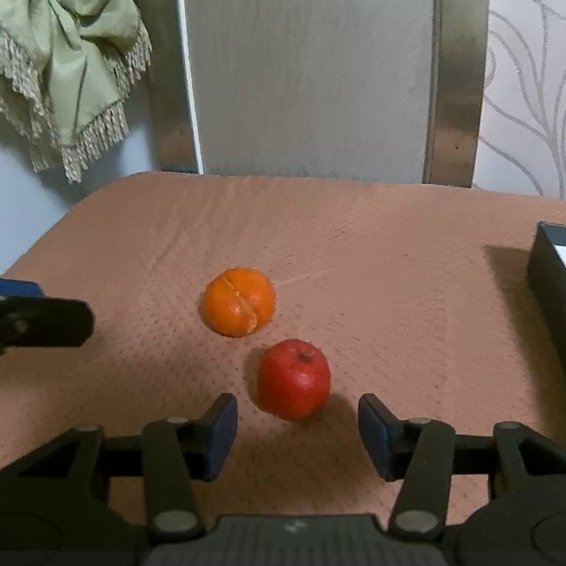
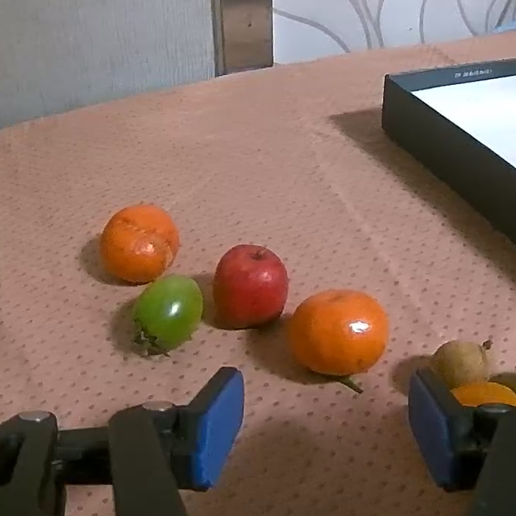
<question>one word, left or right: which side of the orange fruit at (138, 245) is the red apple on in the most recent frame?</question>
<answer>right</answer>
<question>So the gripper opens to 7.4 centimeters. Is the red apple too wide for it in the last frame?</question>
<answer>Nope</answer>
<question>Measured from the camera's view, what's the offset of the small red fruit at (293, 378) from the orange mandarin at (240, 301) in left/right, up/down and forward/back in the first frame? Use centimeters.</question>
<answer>right by 2.8, down by 3.2, back by 4.5</answer>
